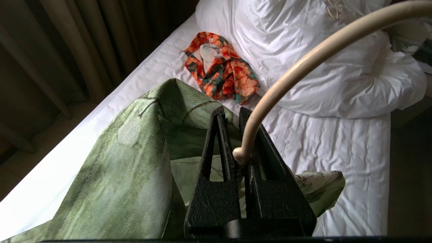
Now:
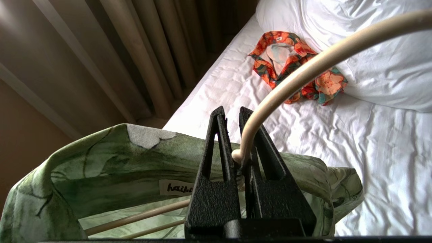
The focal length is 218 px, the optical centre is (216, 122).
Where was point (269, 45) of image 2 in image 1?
[202, 44]
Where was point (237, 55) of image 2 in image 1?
[172, 50]
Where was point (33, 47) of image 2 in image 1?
out of view
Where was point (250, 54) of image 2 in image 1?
[184, 51]
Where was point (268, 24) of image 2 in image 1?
[204, 24]
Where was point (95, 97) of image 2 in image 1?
[14, 74]
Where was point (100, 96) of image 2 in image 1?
[21, 73]
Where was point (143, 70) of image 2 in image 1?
[76, 51]
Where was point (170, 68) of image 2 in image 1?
[108, 53]
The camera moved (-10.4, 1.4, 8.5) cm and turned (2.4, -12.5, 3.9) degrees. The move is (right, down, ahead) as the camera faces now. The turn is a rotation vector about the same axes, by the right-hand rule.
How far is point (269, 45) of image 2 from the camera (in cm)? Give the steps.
Same point in image 1: (202, 44)
Lens distortion: small
Corrected for the turn = (202, 44) rotated by (-2.4, 12.5, -3.9) degrees = (245, 53)
Parallax in x = 245 - 269 = -24 px
Pixels from centre = 245 - 216 = 29 px
Depth = (focal length * move right - pixels from centre * move ahead) / parallax = (218 * (-10.4) - 29 * 8.5) / (-24) = (-2267.2 - 246.5) / (-24) = -2513.7 / (-24) = 104.7 cm
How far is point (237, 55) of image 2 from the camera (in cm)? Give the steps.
Same point in image 1: (172, 50)
Lens distortion: small
Corrected for the turn = (172, 50) rotated by (-2.4, 12.5, -3.9) degrees = (216, 63)
Parallax in x = 216 - 237 = -21 px
Pixels from centre = 216 - 216 = 0 px
Depth = (focal length * move right - pixels from centre * move ahead) / parallax = (218 * (-10.4) - 0 * 8.5) / (-21) = (-2267.2 - 0) / (-21) = -2267.2 / (-21) = 108.0 cm
